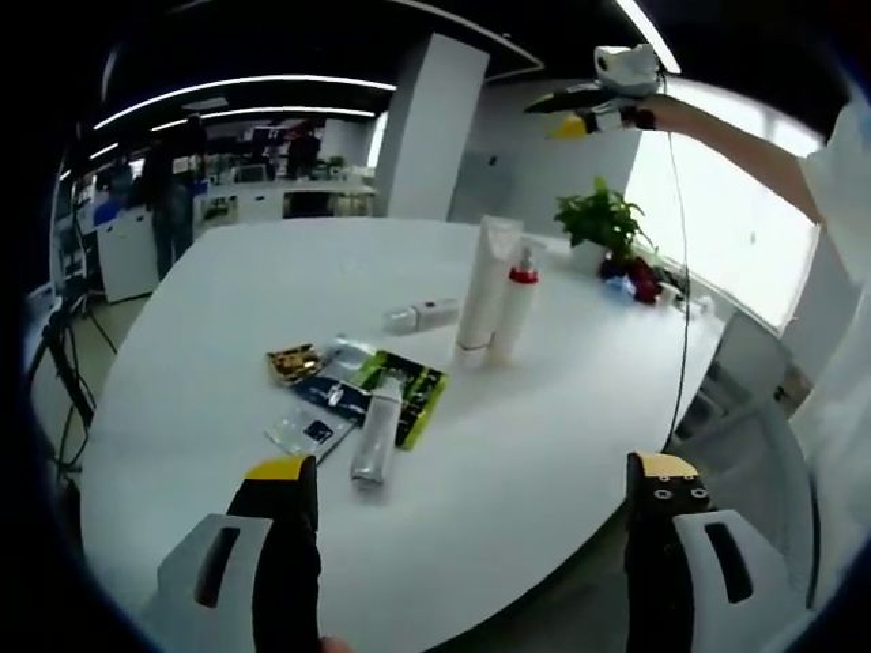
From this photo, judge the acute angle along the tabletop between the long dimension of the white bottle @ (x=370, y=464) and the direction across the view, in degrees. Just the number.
87
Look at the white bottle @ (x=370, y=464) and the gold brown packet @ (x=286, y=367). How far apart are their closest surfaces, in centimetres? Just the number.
8.3
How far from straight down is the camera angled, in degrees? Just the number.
60
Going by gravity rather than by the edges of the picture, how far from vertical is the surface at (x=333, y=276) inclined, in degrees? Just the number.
90
